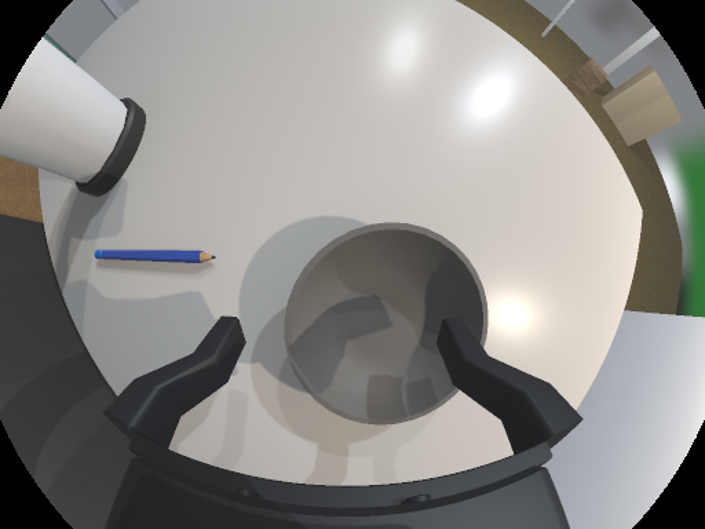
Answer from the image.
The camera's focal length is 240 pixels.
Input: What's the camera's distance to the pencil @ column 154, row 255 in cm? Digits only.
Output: 11.2
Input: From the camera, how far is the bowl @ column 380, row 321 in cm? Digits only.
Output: 12.0
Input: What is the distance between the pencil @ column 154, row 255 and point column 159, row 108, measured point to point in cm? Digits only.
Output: 13.1
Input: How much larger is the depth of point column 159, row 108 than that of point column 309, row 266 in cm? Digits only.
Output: 2.5
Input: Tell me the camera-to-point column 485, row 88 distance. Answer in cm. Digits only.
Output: 13.6
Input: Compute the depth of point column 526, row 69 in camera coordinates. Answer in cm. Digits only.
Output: 14.3
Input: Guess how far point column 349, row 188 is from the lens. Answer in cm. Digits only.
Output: 12.6
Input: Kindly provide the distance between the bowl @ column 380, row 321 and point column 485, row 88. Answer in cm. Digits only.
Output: 19.6
